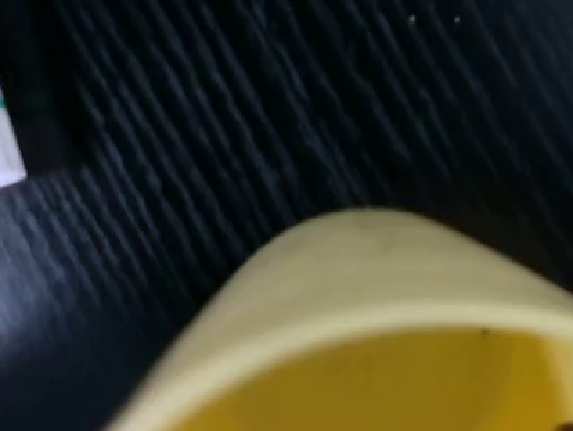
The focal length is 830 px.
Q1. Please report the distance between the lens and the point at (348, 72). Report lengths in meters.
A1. Around 0.162m

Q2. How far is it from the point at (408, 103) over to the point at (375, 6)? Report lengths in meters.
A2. Around 0.019m

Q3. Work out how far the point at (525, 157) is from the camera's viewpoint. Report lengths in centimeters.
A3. Around 15.7cm

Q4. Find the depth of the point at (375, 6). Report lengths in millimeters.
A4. Around 160mm

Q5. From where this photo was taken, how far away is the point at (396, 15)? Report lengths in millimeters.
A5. Around 159mm

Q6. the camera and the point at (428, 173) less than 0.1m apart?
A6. No

